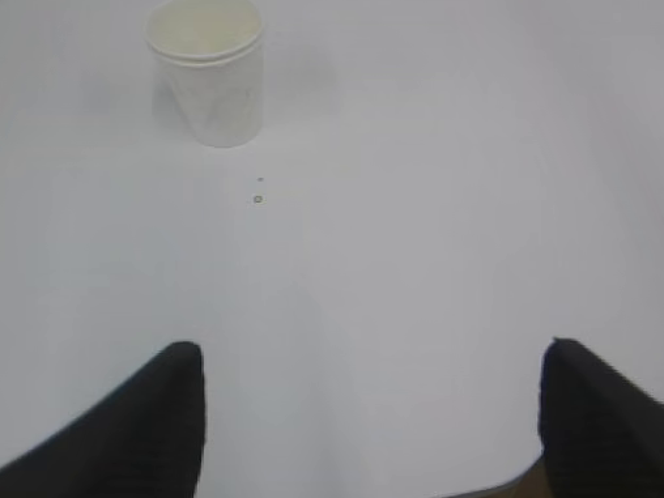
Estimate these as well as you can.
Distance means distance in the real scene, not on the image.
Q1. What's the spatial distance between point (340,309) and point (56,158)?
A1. Close to 23.7 cm.

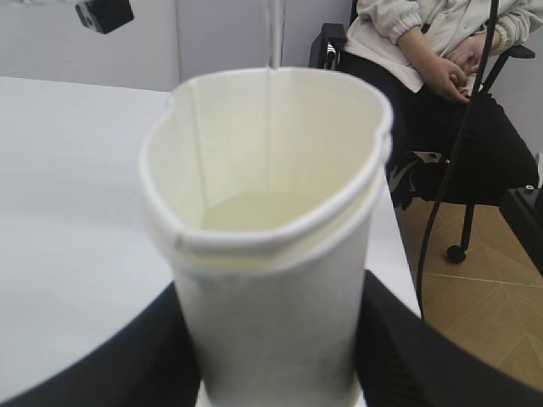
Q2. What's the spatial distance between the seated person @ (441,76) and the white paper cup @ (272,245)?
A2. Close to 112.5 cm.

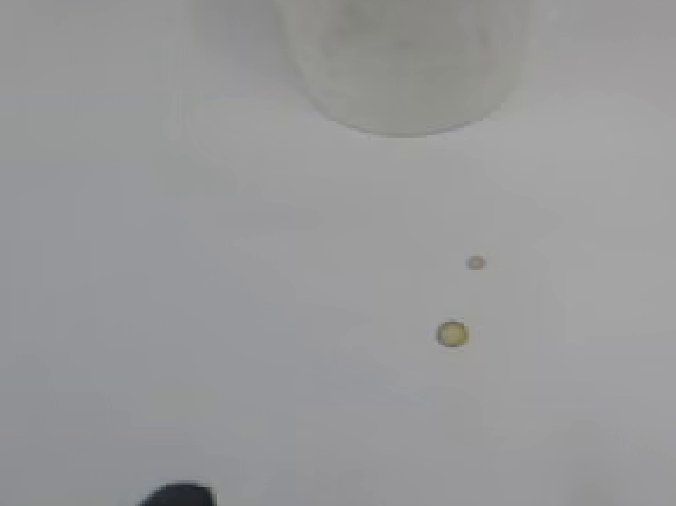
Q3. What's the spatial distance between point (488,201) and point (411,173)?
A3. Close to 1.8 cm.

